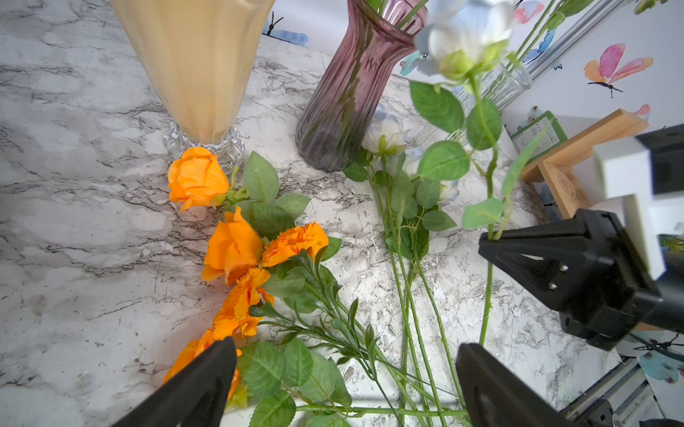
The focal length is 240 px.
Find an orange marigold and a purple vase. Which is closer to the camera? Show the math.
Orange marigold: pixel (307, 237), depth ≈ 24.2 cm
Purple vase: pixel (333, 123), depth ≈ 31.3 cm
Depths: 24.2 < 31.3
Closer to the camera: orange marigold
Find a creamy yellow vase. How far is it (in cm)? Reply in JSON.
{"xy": [193, 39], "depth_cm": 16.5}
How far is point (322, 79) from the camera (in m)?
0.30
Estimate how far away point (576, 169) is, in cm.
62.7
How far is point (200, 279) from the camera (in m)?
0.26
